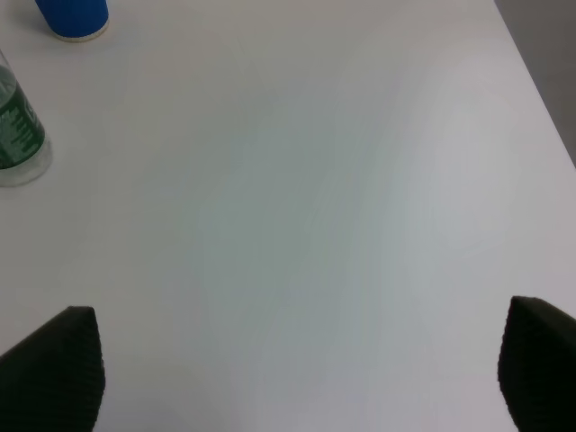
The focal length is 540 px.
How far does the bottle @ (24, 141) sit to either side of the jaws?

7.4 in to the left.

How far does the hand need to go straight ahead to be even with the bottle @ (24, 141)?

11.0 in.

